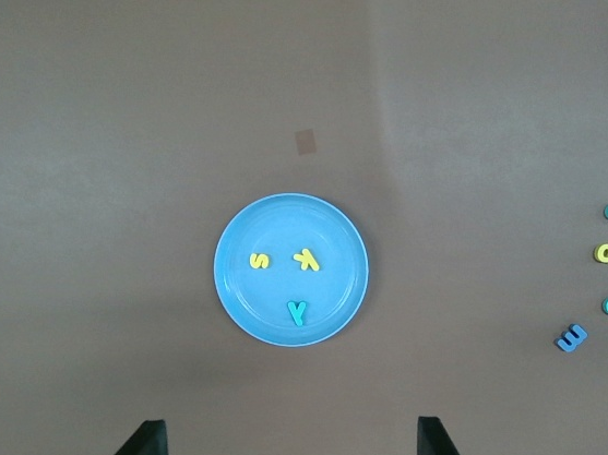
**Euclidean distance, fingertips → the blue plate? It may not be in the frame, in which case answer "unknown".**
0.40 m

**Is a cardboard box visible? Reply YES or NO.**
NO

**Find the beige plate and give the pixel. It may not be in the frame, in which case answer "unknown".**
unknown

